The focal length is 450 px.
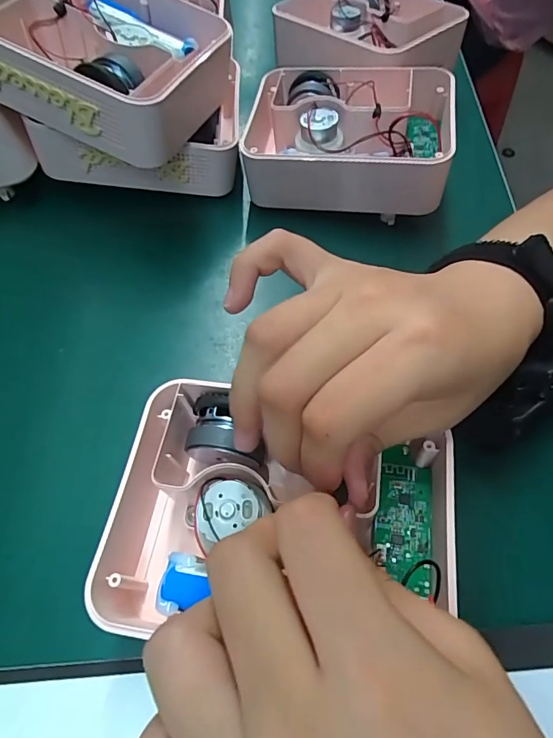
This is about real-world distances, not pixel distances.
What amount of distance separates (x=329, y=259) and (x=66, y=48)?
216mm

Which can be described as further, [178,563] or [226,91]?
[226,91]

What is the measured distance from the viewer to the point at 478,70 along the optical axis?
0.755 metres

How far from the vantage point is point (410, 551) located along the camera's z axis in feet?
0.585

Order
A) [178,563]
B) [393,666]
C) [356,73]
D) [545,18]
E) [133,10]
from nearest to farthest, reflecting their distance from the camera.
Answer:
[393,666], [178,563], [133,10], [356,73], [545,18]

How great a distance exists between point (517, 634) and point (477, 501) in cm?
6.5

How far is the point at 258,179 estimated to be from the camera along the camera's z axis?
0.284 meters

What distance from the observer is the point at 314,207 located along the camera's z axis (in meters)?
0.294

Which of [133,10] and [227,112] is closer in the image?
[133,10]

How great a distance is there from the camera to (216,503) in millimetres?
174

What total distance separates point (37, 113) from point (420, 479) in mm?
274

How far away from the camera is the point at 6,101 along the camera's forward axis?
0.811 ft

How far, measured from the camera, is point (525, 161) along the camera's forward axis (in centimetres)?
136.9

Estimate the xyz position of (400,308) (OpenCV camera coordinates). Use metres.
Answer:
(0.039, -0.019, 0.141)

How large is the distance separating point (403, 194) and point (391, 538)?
20.1 cm

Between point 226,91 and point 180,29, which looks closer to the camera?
point 180,29

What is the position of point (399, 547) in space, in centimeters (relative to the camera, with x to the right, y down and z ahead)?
(5.0, 7.2, 17.9)

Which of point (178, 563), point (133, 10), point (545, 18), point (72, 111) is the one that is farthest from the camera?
point (545, 18)

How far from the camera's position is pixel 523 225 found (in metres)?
0.268

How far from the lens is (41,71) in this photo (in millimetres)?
220

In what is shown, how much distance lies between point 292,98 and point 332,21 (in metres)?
0.106

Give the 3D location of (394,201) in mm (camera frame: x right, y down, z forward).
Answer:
(74, -105, 279)

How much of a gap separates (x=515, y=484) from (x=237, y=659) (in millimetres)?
194
